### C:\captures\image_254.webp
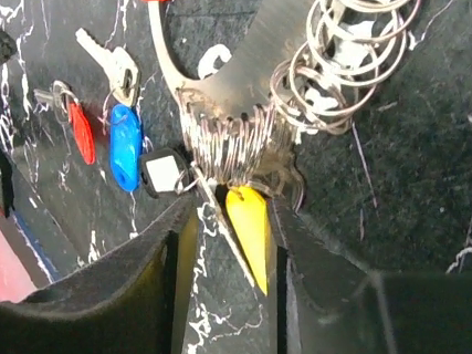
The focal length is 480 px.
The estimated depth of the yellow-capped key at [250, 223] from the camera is 0.173 m.
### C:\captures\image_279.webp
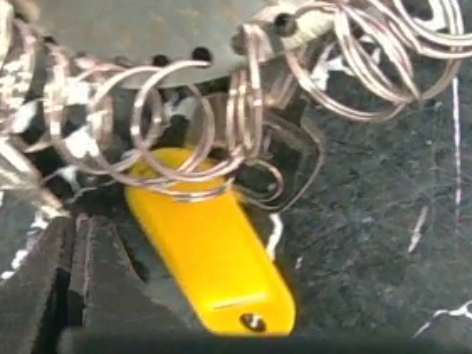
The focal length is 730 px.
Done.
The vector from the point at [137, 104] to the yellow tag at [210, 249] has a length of 0.033 m.
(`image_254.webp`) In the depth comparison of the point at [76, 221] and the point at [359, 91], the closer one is the point at [359, 91].
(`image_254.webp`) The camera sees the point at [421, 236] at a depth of 0.129 m.
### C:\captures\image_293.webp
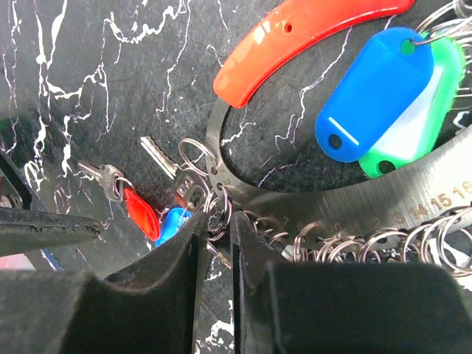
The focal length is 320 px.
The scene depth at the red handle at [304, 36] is 0.109 m.
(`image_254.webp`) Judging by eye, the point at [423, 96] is 0.114 m from the camera.
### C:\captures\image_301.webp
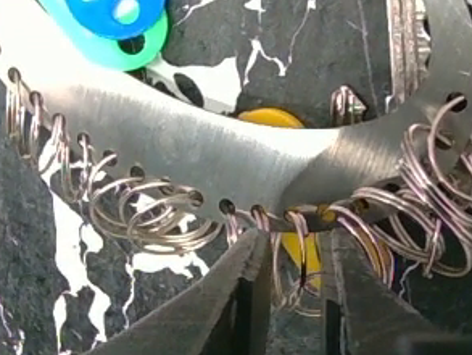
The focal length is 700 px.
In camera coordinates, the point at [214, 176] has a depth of 0.169 m.
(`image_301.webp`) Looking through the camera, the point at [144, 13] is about 0.160 m away.
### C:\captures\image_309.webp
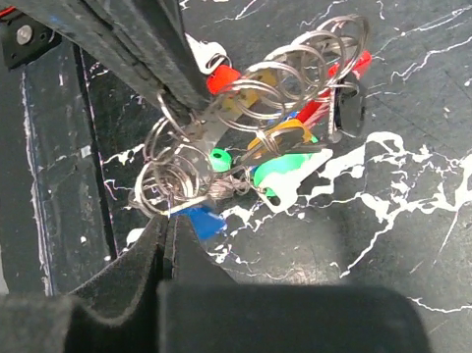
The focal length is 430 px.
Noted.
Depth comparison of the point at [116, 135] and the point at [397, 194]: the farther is the point at [116, 135].
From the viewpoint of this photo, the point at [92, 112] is 0.363 m away.
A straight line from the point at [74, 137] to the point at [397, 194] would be 0.261 m long.
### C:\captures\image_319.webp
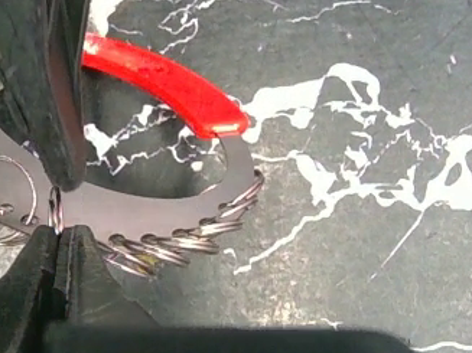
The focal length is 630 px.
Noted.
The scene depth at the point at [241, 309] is 0.247 m.
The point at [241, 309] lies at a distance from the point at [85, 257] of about 0.140 m.
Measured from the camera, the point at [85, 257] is 0.114 m away.
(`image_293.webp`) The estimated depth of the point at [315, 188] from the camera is 0.132 m.
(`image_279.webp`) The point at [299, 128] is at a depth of 0.137 m.
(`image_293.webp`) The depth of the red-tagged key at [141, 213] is 0.191 m.
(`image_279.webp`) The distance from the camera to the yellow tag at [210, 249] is 0.149 m.
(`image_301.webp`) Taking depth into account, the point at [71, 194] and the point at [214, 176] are 0.051 m apart.
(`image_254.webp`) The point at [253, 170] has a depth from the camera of 0.161 m.
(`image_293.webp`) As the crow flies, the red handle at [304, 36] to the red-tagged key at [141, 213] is 0.134 m.
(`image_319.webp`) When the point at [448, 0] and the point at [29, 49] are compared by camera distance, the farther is the point at [448, 0].
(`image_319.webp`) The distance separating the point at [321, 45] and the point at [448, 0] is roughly 0.049 m.
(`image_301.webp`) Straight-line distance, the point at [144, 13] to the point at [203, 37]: 0.014 m.
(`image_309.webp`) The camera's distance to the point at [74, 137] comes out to 0.362 m.
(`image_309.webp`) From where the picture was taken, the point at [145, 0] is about 0.124 m away.
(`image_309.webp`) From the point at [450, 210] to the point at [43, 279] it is 0.305 m.
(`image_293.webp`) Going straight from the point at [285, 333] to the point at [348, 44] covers 0.101 m.
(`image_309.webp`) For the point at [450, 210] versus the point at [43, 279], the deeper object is the point at [43, 279].
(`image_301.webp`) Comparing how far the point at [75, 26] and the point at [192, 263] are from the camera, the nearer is the point at [75, 26].
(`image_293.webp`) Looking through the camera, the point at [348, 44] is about 0.107 m away.
